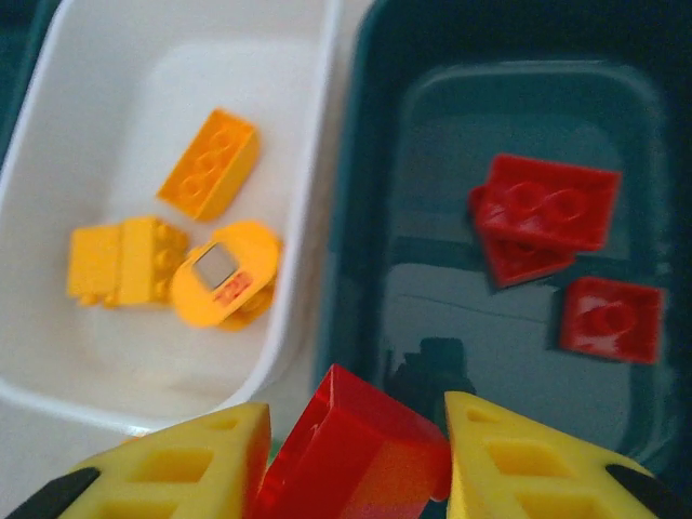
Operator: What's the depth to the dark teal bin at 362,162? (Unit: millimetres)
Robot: approx. 192 mm
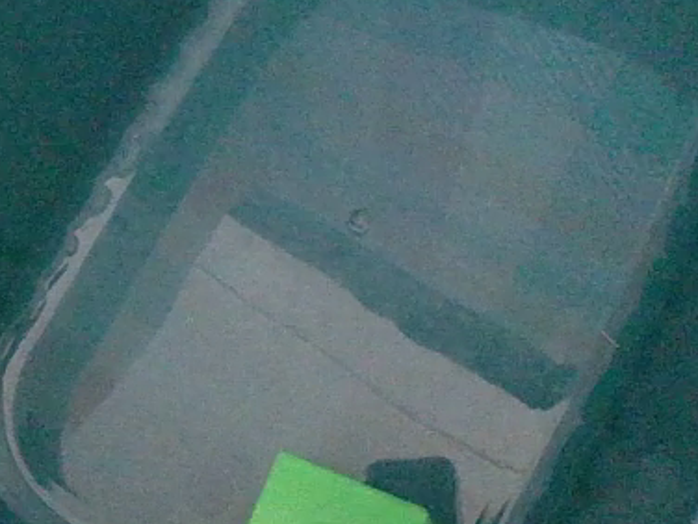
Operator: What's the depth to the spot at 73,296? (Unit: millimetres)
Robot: approx. 188 mm
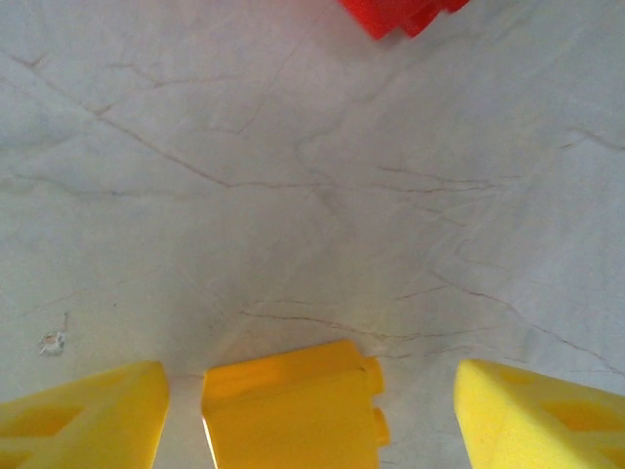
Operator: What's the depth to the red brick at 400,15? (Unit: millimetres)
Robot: approx. 74 mm
